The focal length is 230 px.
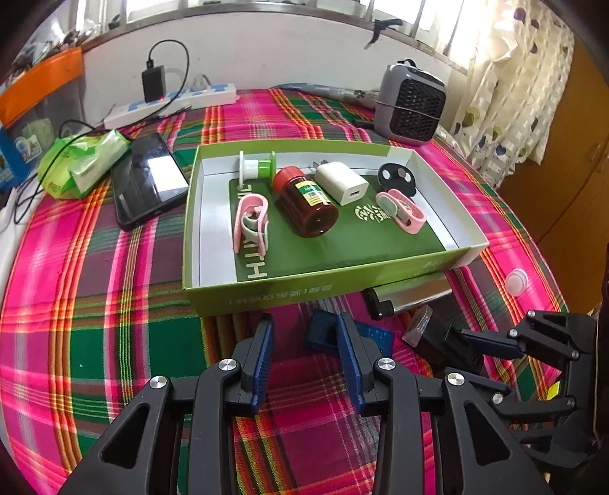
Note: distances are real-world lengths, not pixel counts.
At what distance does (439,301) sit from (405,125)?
0.274 meters

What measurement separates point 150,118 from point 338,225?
0.371 m

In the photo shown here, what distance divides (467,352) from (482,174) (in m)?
0.935

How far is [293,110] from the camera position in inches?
13.47

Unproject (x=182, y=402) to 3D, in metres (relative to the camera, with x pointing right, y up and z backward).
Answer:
(-0.042, -0.050, -0.062)

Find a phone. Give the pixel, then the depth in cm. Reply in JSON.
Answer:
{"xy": [149, 183], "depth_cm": 17.9}

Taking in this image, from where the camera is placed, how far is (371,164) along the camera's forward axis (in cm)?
24.5

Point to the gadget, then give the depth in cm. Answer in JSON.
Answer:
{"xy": [433, 339], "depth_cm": 12.5}

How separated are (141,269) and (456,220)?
11.20 inches

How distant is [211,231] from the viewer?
0.167 metres

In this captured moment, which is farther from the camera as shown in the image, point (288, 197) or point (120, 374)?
point (288, 197)

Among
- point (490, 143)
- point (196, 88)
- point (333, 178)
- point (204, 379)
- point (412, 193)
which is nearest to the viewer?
point (204, 379)

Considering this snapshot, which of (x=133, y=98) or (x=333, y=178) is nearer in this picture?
(x=333, y=178)

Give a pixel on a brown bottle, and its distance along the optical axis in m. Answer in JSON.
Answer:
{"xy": [305, 206], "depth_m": 0.156}

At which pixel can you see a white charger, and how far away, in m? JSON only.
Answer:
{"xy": [342, 183], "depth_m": 0.192}

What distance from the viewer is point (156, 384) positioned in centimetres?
6.2

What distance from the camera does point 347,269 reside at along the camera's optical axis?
12.3 cm

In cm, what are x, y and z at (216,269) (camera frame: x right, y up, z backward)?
(-5.8, -0.7, -14.9)

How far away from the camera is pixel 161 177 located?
18.6cm

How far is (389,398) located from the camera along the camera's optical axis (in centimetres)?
6.1

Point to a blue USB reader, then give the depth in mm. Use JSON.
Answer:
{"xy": [323, 335], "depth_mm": 128}

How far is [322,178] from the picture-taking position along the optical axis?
8.04 inches
